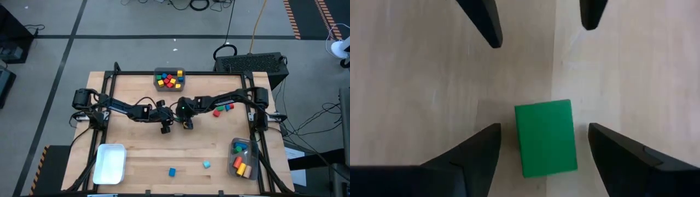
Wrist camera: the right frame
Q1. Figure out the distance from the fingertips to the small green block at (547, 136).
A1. 1.9cm

